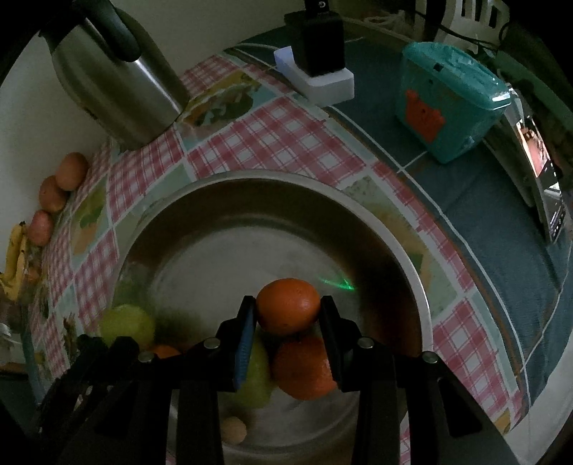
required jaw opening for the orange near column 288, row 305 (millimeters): 33
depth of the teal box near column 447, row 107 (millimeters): 98
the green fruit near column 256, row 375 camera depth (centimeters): 10.3
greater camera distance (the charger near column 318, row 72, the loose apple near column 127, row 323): charger
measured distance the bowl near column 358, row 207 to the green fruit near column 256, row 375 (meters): 0.108
